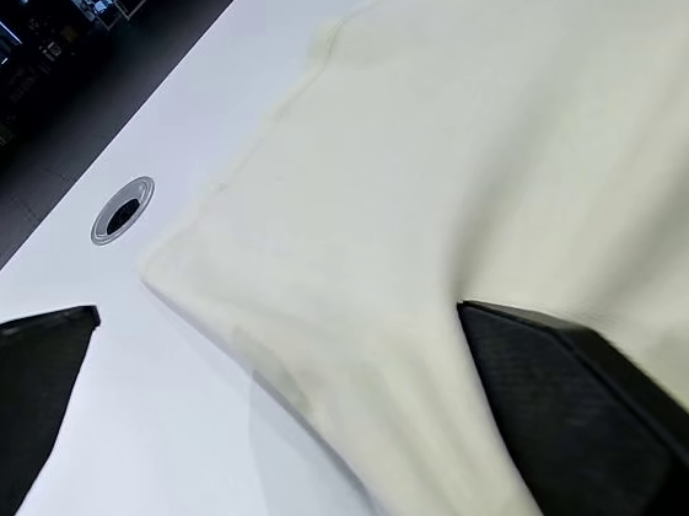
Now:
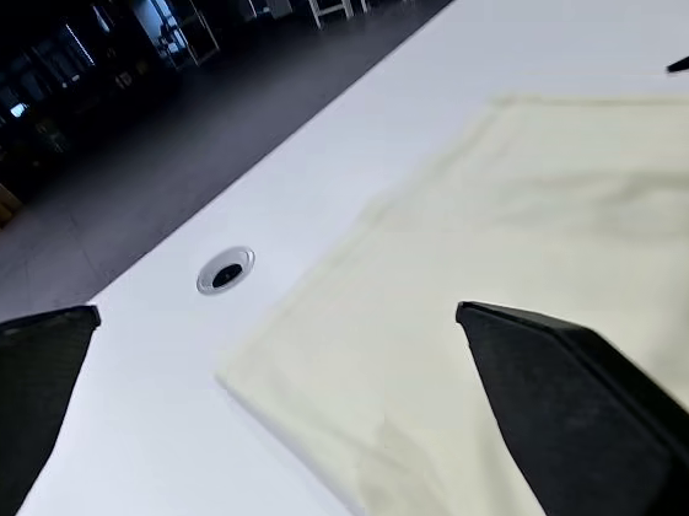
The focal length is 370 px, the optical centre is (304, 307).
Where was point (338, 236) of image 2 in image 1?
[242, 134]
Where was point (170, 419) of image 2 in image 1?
hidden
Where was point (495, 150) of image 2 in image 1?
out of view
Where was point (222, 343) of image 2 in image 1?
[110, 293]
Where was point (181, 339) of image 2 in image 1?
[70, 300]
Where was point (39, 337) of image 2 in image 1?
on the gripper
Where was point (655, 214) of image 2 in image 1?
out of view
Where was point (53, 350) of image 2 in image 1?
on the gripper
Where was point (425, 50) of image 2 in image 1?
out of view
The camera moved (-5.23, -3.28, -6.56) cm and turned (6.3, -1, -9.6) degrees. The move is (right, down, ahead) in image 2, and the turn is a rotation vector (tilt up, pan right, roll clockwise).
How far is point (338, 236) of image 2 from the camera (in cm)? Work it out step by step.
Match in image 1: (242, 134)
Lens distortion: small
Corrected for the turn = (242, 134) rotated by (-6.3, 1, 9.6) degrees = (276, 175)
Parallax in x = 276 - 338 = -62 px
Pixels from centre = 276 - 304 = -28 px
Depth = (focal length × move right - pixels from centre × move ahead) / parallax = (370 × (-5.23) - (-28) × (-6.56)) / (-62) = (-1935.1 - 183.68) / (-62) = -2118.78 / (-62) = 34.2 cm
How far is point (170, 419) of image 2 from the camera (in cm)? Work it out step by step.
Match in image 1: hidden, so can't triangulate
Estimated depth ≈ 27.3 cm
